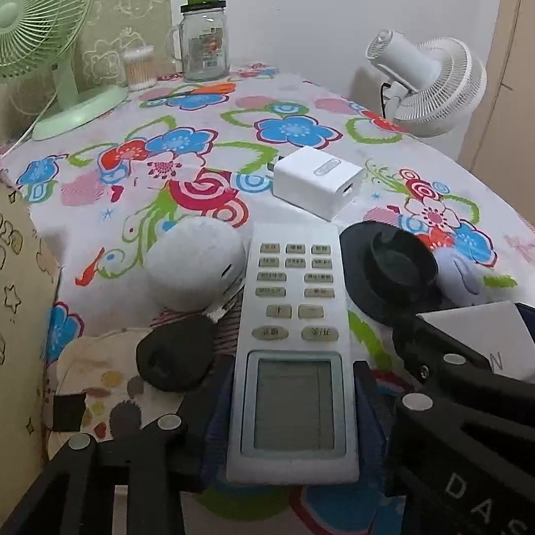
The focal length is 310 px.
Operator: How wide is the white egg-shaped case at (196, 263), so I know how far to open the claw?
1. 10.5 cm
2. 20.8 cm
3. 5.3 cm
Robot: 3
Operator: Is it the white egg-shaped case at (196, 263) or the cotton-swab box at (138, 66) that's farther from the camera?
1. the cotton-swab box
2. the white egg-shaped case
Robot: 1
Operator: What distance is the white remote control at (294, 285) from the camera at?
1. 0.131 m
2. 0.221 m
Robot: 1
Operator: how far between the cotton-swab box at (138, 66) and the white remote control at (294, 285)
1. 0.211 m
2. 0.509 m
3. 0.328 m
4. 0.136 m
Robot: 2
